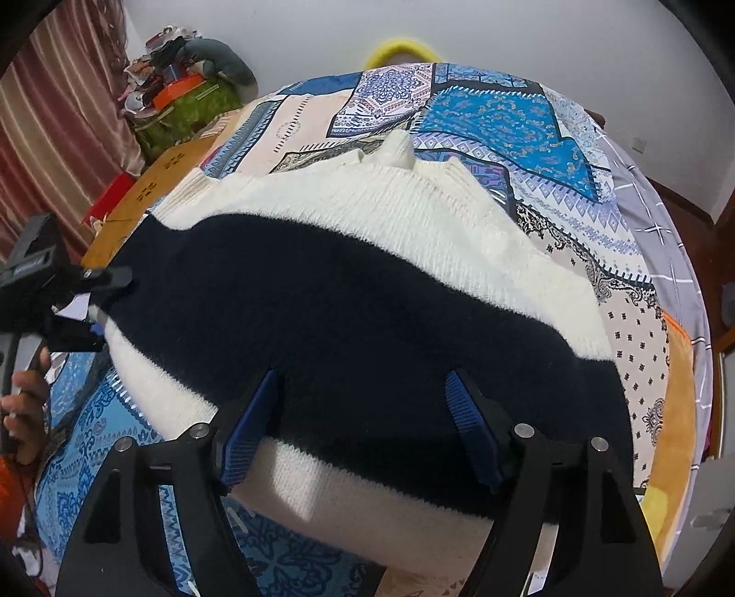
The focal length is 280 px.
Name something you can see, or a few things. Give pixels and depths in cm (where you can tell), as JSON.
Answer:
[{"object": "small knit sweater", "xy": [367, 312], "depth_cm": 12.8}, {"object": "blue patchwork bedspread", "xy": [496, 109], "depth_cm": 36.1}, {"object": "yellow ring", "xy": [399, 50]}]

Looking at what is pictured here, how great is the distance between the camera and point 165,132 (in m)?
1.095

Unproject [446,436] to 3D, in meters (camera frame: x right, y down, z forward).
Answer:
(0.033, 0.049, 0.095)

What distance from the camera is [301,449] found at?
9.6 centimetres

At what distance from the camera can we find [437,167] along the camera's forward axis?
0.623 ft

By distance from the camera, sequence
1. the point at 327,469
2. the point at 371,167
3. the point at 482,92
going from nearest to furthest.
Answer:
the point at 327,469 → the point at 371,167 → the point at 482,92

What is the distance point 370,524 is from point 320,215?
0.500 ft

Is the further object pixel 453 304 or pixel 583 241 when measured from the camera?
pixel 583 241

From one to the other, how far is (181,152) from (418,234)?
90.5 centimetres

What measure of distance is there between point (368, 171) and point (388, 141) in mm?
47

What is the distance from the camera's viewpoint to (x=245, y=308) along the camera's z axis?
13.3 centimetres

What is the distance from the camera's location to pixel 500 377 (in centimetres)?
11.0

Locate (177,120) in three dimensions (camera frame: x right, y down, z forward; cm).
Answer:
(-95.4, -97.0, 102.3)

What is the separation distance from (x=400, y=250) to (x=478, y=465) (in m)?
0.105

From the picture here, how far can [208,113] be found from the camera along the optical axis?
1.129m

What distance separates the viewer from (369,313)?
0.127m

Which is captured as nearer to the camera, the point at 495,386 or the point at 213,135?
the point at 495,386

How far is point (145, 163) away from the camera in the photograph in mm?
1258
